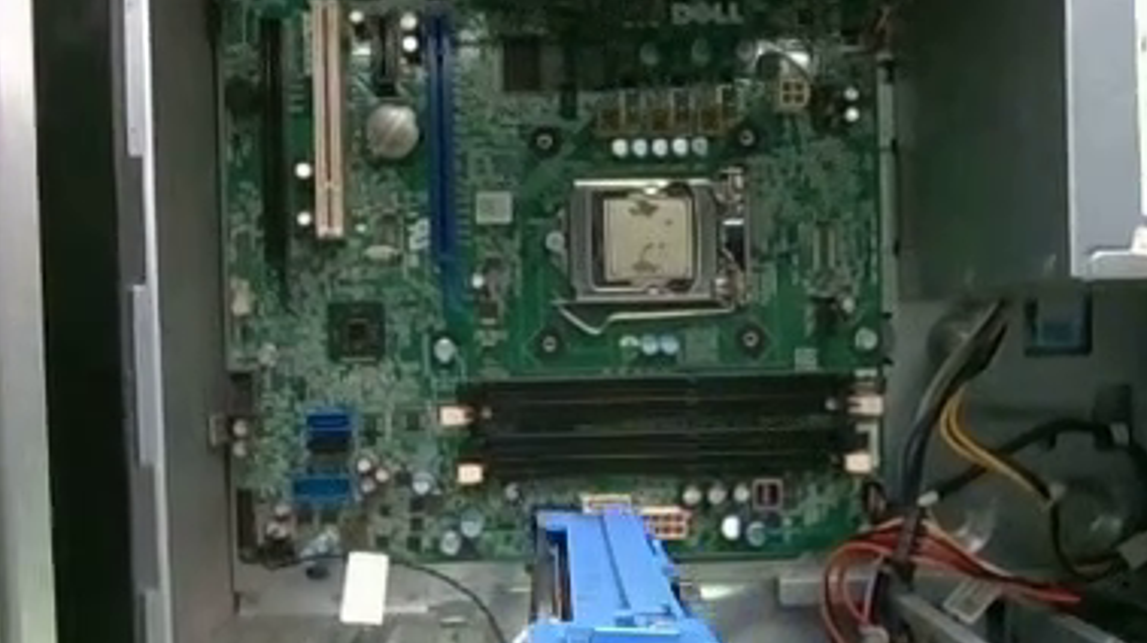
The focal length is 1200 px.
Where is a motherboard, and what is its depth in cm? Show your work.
Position in the image: (556, 247)
Edge pixels: (225, 237), (880, 230)
Size in the image = sqrt((880 - 225)^2 + (237 - 230)^2) = 655 px
Real size: about 24.4 cm
Depth = focal length * real size / size in the image = 1200 * 24.4 / 655 = 44.7 cm
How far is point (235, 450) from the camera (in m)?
0.438
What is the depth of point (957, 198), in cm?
39.4
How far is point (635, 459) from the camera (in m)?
0.444
